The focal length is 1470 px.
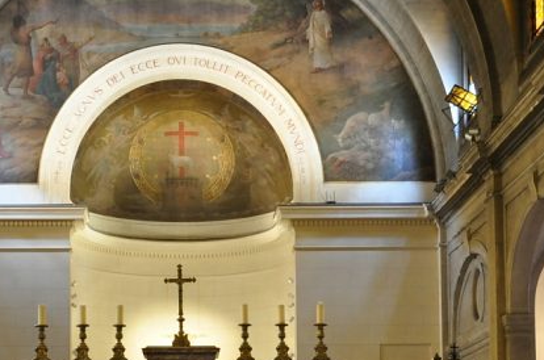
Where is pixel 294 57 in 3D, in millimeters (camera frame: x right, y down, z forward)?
(433, -2335, 28128)

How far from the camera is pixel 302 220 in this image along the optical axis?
2715 centimetres

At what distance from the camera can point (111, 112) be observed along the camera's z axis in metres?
28.6

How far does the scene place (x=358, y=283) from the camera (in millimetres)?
27435

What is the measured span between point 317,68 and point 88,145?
4.65m

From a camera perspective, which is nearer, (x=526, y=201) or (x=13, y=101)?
(x=526, y=201)

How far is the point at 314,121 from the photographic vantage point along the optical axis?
91.7 ft

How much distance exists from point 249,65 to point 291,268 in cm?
397

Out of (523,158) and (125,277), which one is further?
(125,277)

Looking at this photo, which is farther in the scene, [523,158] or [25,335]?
[25,335]

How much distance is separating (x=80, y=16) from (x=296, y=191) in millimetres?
5284

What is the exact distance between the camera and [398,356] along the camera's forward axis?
1078 inches

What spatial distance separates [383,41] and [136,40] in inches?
185

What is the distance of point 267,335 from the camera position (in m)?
27.9

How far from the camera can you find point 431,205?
27354 mm

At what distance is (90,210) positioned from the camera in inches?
1109

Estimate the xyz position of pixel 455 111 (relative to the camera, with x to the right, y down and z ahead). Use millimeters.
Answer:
(3296, -1236, 26705)

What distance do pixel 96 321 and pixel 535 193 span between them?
33.4 ft

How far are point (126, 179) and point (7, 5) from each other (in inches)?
160

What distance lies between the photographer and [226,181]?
1137 inches

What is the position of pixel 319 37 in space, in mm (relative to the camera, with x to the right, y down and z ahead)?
(904, -2699, 28059)
